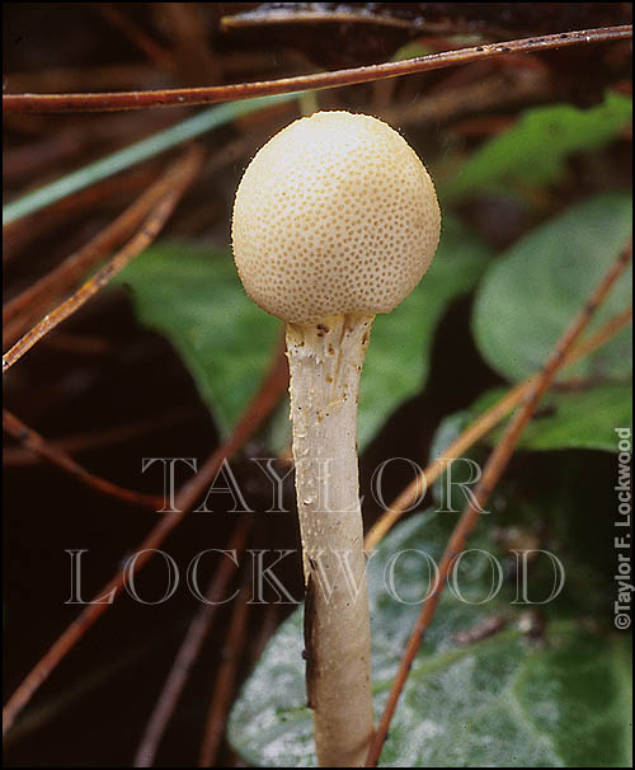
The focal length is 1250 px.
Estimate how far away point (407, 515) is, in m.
0.081
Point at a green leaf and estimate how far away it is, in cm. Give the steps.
Pixel: (417, 329)
Endpoints: (358, 441), (470, 233)
Span in the image = √((470 − 358)² + (441 − 233)²) = 236 px
True span ≈ 1.6 cm
Depth = focal length × true span / span in the image = 1250 × 1.6 / 236 = 8.5 cm
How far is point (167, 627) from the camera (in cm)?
8.7
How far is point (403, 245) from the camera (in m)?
0.059
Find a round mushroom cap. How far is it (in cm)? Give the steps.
Pixel: (334, 219)
Endpoints: (260, 305), (403, 140)
Span in the image = √((403 − 260)² + (305 − 140)²) = 218 px
True span ≈ 1.0 cm
Depth = focal length × true span / span in the image = 1250 × 1.0 / 218 = 5.7 cm
